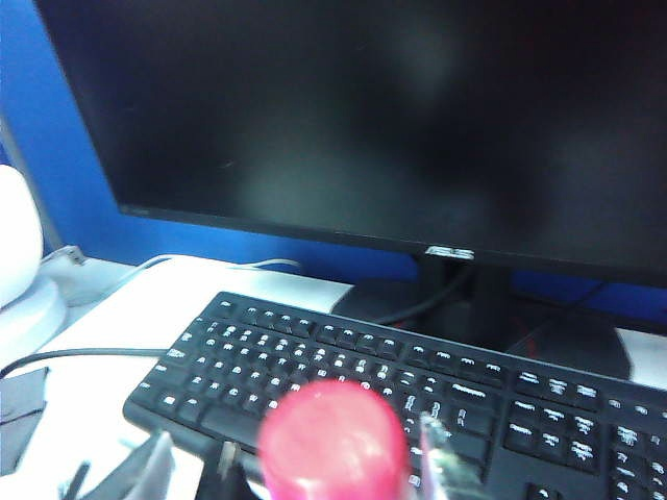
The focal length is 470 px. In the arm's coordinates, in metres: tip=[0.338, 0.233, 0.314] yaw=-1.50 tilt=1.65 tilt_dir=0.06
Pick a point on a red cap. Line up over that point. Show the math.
Red cap: at (331, 440)
Spot straight below the gripper: (297, 441)
Error right in the image ~ 0.007 m
Error up in the image ~ 0.000 m
Image right, in the arm's axes = (cos(yaw), sin(yaw)) = (cos(-1.50), sin(-1.50)) = (0.071, -0.997)
Image up, in the arm's axes = (-sin(yaw), cos(yaw)) = (0.997, 0.071)
Move = error right * image right + error up * image up = 0.007 * (0.071, -0.997) + 0.000 * (0.997, 0.071) = (0.000, -0.007) m
Goal = tip + move = (0.338, 0.233) + (0.000, -0.007) = (0.338, 0.226) m
Length of the move = sqrt(0.000**2 + (-0.007)**2) = 0.007 m
Lined up before the move (within 0.02 m)? 0.007 < 0.02, so yes
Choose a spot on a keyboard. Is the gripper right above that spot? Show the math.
Keyboard: at (543, 431)
Spot straight below the gripper: (297, 441)
Error right in the image ~ 0.124 m
Error up in the image ~ 0.167 m
Image right, in the arm's axes = (cos(yaw), sin(yaw)) = (cos(-1.50), sin(-1.50)) = (0.071, -0.997)
Image up, in the arm's axes = (-sin(yaw), cos(yaw)) = (0.997, 0.071)
Move = error right * image right + error up * image up = 0.124 * (0.071, -0.997) + 0.167 * (0.997, 0.071) = (0.175, -0.112) m
Goal = tip + move = (0.338, 0.233) + (0.175, -0.112) = (0.513, 0.121) m
Length of the move = sqrt(0.175**2 + (-0.112)**2) = 0.208 m
Lined up (within 0.02 m)? 0.208 >= 0.02, so no
